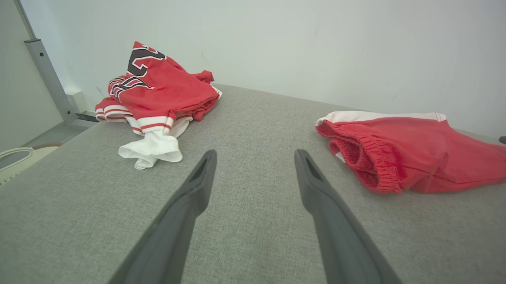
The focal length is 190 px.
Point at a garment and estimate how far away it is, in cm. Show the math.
Location: (162, 97)
Endpoints: (110, 81), (186, 128)
Apparent size = sqrt((186 - 110)**2 + (128 - 81)**2) = 89 px
Actual size ~ 13.1 cm
Distance = focal length * actual size / apparent size = 190 * 13.1 / 89 = 28.0 cm
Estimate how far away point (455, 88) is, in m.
0.493
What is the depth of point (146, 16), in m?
0.562
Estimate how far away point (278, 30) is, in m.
0.515
